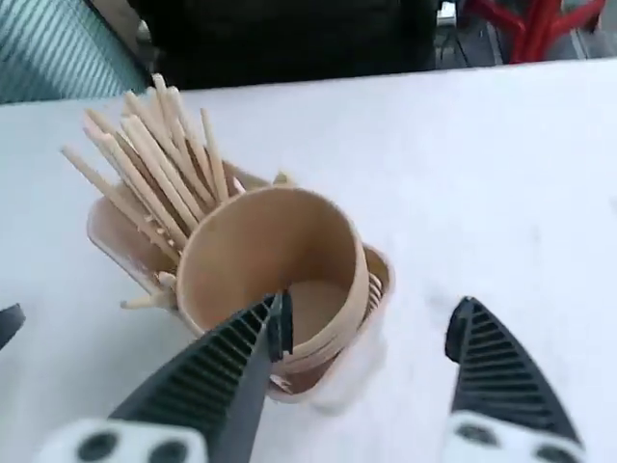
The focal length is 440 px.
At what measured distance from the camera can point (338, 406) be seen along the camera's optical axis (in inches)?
13.06

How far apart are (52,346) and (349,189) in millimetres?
312

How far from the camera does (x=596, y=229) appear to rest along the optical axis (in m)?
0.350

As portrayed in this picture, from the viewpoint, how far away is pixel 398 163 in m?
0.411

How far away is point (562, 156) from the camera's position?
38.0cm

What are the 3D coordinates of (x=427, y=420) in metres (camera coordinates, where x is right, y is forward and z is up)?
(0.090, 0.318, -0.141)

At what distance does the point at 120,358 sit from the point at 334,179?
0.252m

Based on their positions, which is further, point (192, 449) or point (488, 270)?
point (488, 270)

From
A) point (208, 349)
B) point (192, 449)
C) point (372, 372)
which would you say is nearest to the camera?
point (192, 449)

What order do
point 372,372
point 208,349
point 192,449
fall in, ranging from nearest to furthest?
point 192,449
point 208,349
point 372,372

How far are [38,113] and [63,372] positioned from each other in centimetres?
32.6

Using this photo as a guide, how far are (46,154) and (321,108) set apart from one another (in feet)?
1.057

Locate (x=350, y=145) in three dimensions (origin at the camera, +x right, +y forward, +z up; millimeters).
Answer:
(46, 430, 78)

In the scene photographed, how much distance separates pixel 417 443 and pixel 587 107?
32.3 centimetres

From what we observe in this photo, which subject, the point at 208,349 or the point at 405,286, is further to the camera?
the point at 405,286

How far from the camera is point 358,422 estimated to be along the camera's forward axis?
1.066 feet

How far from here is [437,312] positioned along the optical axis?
34.7 cm

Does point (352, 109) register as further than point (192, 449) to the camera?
Yes

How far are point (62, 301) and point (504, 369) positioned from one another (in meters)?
0.433

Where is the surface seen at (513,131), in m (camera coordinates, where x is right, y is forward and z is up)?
(0.190, 0.398, 0.084)

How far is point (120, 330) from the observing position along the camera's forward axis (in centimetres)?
39.9

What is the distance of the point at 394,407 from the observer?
32.5cm

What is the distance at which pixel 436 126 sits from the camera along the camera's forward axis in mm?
418
